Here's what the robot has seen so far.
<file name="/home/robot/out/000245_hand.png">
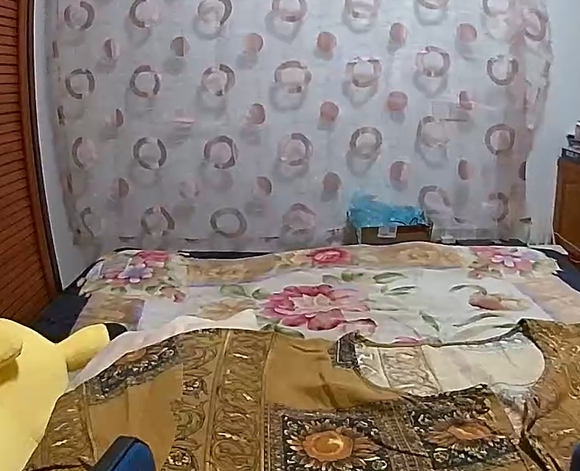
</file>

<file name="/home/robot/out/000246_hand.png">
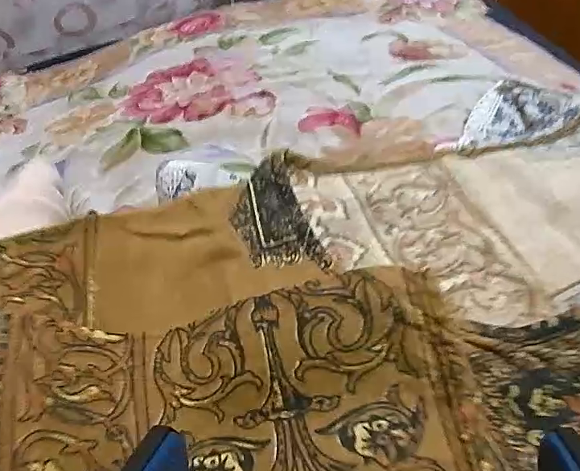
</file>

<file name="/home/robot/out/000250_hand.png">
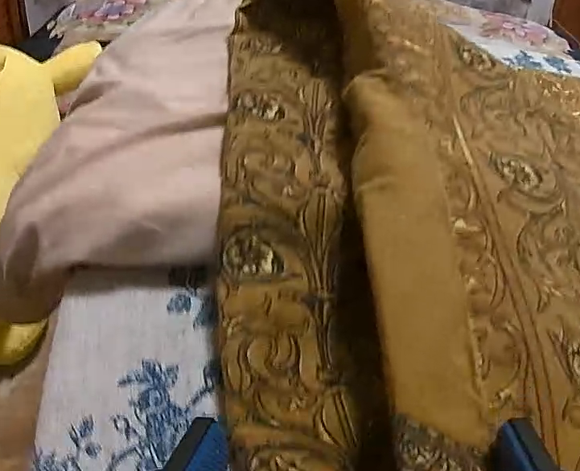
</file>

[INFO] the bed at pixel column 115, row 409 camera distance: 0.4 ft
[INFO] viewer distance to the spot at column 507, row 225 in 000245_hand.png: 7.2 ft
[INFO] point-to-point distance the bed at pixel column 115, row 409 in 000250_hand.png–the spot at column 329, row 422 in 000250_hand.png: 0.2 ft
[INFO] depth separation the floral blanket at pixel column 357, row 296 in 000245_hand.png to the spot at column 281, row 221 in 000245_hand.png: 3.2 ft
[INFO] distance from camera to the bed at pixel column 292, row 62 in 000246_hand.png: 3.0 ft
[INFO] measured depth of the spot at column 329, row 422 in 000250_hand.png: 0.4 ft
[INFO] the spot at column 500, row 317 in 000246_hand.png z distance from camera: 0.5 ft
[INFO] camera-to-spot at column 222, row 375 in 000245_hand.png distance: 1.2 ft
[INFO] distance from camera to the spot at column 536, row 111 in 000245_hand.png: 6.8 ft
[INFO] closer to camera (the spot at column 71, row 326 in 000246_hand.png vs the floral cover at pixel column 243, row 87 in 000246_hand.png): the spot at column 71, row 326 in 000246_hand.png
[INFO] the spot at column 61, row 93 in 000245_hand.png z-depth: 6.5 ft
